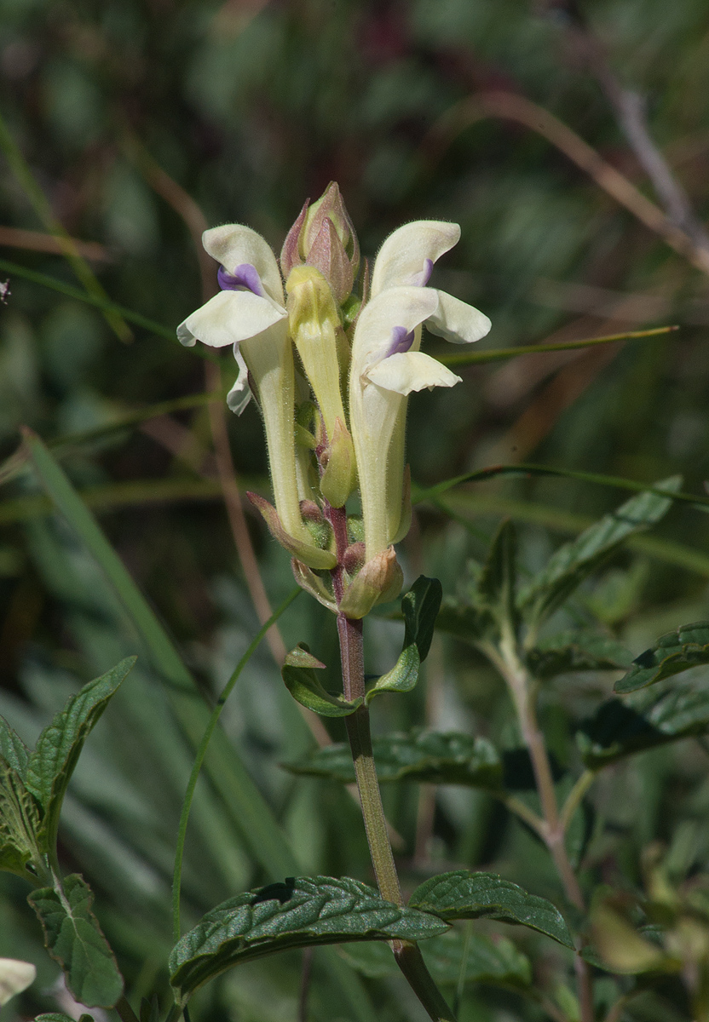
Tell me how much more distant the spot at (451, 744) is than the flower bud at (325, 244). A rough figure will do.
26 millimetres
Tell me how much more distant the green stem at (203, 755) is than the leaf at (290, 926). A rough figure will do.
30 millimetres
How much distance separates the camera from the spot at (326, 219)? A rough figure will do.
140 millimetres
